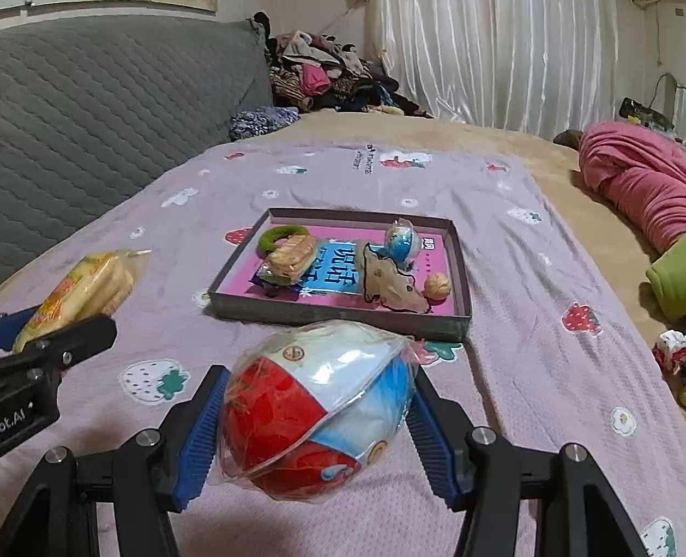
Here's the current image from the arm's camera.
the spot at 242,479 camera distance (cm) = 7.6
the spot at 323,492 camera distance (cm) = 8.0
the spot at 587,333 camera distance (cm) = 33.1
